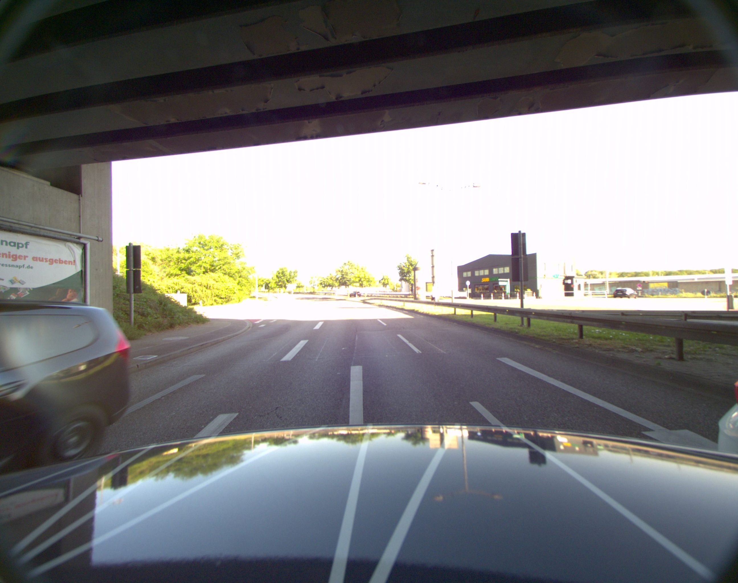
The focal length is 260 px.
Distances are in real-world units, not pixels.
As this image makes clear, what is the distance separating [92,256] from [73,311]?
5.73 ft

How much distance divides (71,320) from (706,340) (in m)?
8.47

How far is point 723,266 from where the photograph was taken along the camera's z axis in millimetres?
13337

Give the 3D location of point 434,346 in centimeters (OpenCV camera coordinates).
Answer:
(195, 157, 783)

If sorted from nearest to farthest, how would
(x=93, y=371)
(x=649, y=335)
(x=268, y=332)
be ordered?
1. (x=93, y=371)
2. (x=649, y=335)
3. (x=268, y=332)

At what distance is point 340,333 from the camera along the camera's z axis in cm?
1113

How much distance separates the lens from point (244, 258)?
58.5m

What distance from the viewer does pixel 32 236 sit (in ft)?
21.4

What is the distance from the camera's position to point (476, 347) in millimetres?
7474

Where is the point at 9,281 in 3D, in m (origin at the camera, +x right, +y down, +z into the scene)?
(-8.39, -0.31, 6.02)

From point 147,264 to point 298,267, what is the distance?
26.1 m

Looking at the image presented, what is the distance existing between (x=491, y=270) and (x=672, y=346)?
4847 centimetres

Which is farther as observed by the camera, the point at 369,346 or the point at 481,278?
the point at 481,278

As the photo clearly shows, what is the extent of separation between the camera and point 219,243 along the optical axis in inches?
2184

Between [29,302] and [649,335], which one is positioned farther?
[29,302]

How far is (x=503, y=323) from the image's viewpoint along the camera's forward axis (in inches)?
447

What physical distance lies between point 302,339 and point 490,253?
47.5 metres

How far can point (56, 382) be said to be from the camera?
2324mm

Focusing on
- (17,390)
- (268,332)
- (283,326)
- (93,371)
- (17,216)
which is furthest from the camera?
(283,326)

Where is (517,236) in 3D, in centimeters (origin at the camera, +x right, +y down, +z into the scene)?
(541, -213, 952)

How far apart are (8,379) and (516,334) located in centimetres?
973

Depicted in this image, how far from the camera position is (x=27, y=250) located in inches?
249

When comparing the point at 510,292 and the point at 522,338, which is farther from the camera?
the point at 510,292
